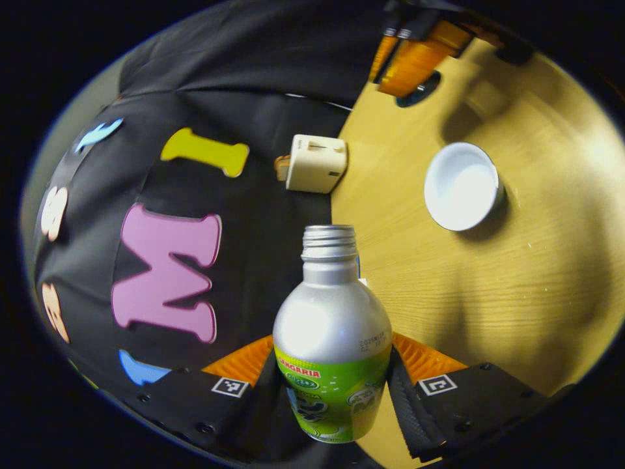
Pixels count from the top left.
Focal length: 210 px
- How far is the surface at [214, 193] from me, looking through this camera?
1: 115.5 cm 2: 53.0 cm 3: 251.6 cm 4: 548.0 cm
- 2: 53.0 cm
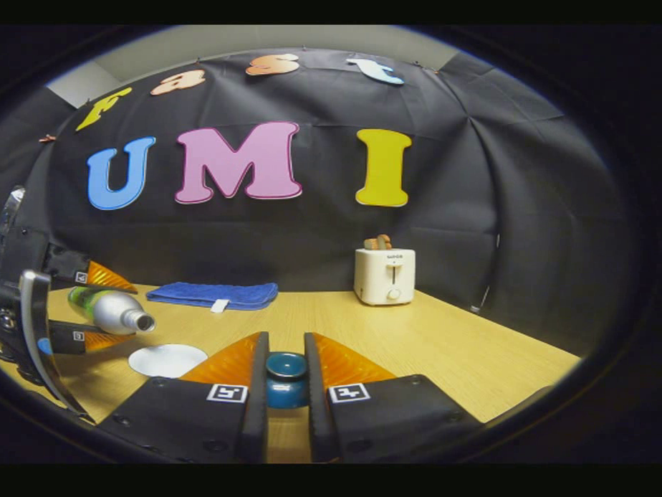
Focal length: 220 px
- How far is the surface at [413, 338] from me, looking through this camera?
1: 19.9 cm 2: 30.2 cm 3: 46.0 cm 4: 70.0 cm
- 2: 30.2 cm
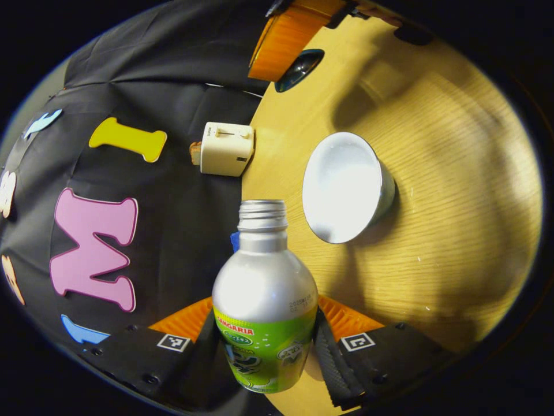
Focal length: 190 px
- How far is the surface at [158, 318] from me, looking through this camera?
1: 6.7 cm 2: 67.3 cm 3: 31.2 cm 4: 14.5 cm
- 3: 31.2 cm
